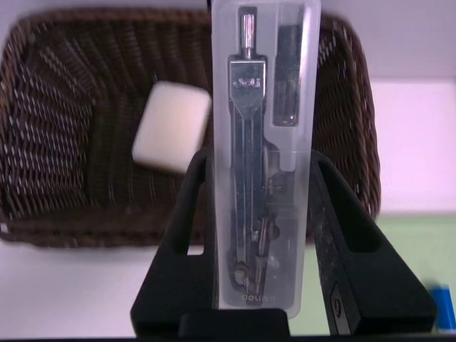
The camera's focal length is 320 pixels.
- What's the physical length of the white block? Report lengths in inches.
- Best guess, 3.5 inches.
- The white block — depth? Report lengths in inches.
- Roughly 12.1 inches.
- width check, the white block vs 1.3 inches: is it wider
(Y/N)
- Y.
